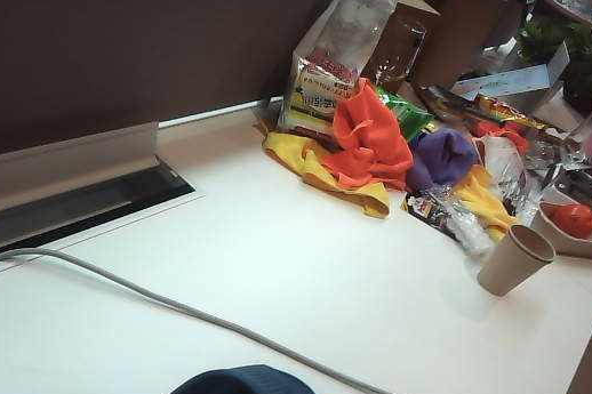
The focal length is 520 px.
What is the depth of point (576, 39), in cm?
132.0
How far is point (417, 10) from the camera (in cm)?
94.7
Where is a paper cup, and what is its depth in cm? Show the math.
Position in the image: (525, 250)
Edges: (496, 294), (539, 233)
Size in the image = √((539 - 496)² + (294 - 233)²) = 75 px
True size ≈ 11.2 cm
Depth = focal length · true size / size in the image = 520 · 11.2 / 75 = 77.7 cm
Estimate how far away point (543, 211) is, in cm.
102.1
